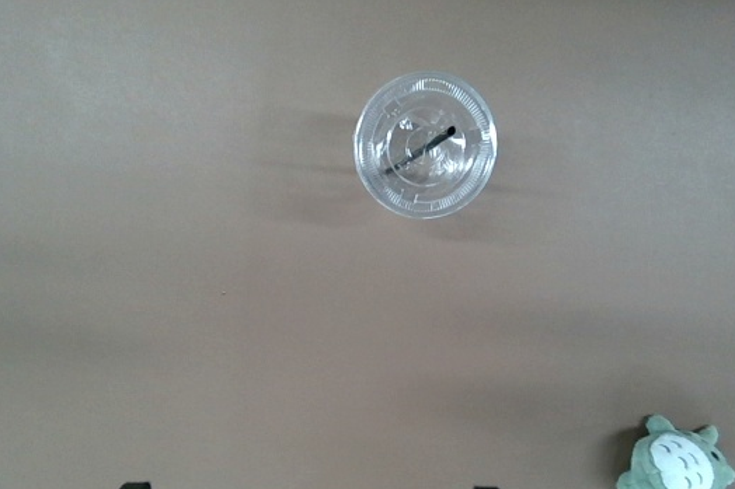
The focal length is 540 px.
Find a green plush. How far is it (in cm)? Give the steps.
Pixel: (679, 471)
Edges: (633, 452), (734, 479)
Span in the image = sqrt((734 - 633)**2 + (479 - 452)**2) = 105 px
True span ~ 10.5 cm
Depth = focal length * true span / span in the image = 540 * 10.5 / 105 = 54.0 cm
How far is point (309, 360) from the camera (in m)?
0.554
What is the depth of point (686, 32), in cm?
48.0
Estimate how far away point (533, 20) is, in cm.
47.9
